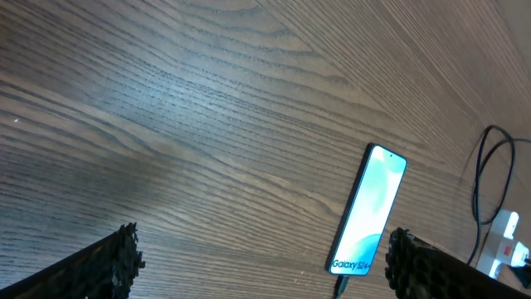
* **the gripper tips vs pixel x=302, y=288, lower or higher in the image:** higher
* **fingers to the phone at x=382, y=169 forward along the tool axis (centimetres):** 20
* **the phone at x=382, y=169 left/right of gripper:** right
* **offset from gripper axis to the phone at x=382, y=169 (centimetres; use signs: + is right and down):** 14, 9
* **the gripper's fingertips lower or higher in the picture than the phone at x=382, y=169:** lower
